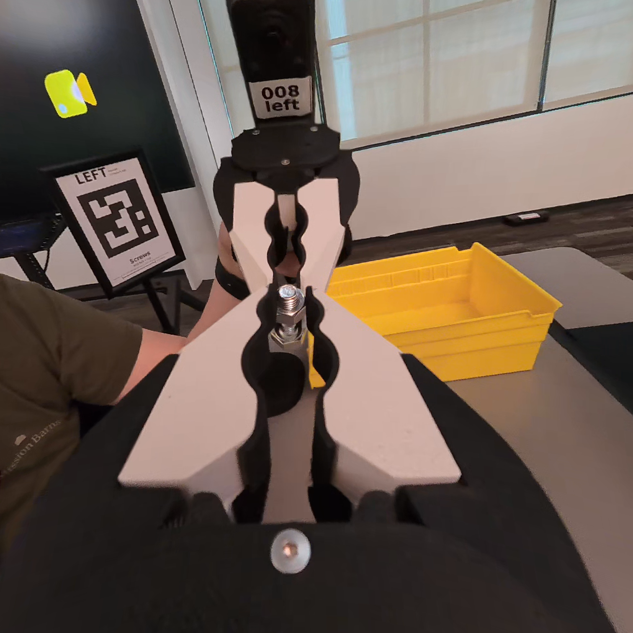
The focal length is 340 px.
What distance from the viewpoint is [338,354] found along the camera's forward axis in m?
0.096

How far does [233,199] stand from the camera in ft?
0.655

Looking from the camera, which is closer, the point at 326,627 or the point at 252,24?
the point at 326,627

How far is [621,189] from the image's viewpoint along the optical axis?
2784mm

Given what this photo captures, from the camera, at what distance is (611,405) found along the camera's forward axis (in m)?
0.392

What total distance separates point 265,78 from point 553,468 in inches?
16.21

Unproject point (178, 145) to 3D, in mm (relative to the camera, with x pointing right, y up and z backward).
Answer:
(-546, 667, -1277)

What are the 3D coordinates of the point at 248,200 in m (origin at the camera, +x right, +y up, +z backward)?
(-0.042, 0.069, -0.199)

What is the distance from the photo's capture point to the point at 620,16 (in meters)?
2.317

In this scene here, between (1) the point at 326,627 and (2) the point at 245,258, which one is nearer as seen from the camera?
(1) the point at 326,627

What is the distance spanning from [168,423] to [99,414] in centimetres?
46.2

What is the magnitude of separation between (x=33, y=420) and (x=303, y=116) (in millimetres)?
399

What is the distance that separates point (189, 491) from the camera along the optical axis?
0.201 feet

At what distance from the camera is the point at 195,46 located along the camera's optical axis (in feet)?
7.493

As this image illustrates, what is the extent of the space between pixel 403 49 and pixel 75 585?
10.073 feet

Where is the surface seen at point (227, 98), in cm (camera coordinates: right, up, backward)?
(-69.7, 165.7, -251.5)

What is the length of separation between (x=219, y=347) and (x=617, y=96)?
3534 mm

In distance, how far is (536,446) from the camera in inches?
14.33

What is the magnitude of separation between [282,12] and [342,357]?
181 millimetres

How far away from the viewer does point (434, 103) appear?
100.03 inches
